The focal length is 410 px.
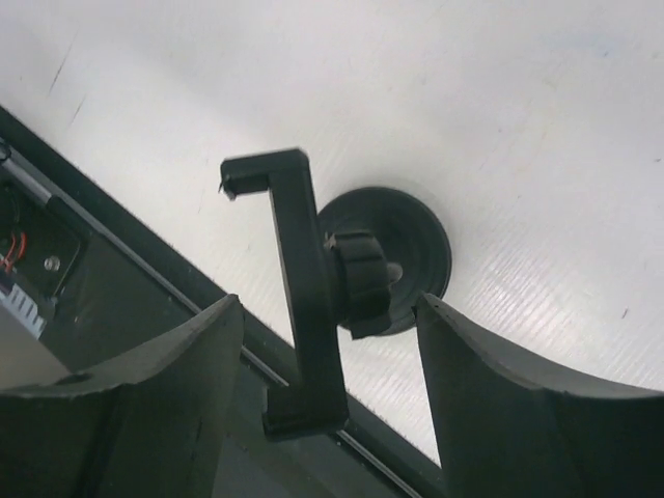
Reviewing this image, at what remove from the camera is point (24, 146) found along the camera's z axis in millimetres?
402

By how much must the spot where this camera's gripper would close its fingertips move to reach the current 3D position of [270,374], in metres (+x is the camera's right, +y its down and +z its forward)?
(-0.051, 0.081, 0.186)

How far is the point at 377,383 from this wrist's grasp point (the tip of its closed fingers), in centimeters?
18.4

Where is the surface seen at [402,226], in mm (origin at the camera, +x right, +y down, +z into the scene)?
(50, -20, 293)

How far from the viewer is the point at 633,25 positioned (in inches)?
10.23

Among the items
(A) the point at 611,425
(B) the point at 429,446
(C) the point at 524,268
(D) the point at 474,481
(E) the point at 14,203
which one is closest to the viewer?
(A) the point at 611,425

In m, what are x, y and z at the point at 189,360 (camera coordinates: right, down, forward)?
(-0.033, 0.024, 0.092)

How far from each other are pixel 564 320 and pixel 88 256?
40.5 centimetres

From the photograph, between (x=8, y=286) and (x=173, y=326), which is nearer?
(x=173, y=326)

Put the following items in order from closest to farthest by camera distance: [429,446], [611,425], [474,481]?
[611,425] → [474,481] → [429,446]

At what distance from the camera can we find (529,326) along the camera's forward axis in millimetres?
281

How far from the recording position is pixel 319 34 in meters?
0.32

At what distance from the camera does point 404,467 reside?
0.31m

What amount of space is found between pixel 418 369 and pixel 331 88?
0.740ft

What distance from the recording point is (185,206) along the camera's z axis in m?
0.35

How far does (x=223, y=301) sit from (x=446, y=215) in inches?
8.06

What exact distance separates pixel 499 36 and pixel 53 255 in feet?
1.40

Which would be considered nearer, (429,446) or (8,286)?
(429,446)

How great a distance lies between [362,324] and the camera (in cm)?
10.7

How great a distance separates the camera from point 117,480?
66mm

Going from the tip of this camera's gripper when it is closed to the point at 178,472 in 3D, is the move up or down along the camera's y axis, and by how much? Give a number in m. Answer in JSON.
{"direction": "down", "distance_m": 0.030}

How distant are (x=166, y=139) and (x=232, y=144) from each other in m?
0.07

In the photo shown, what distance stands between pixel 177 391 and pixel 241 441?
0.942ft

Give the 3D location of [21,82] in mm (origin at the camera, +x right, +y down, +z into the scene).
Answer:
(-311, -171, 400)

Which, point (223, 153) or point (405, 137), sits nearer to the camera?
point (405, 137)

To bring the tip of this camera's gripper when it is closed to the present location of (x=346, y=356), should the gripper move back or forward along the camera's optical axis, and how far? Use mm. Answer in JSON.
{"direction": "forward", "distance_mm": 167}

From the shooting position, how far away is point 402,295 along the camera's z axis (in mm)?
297
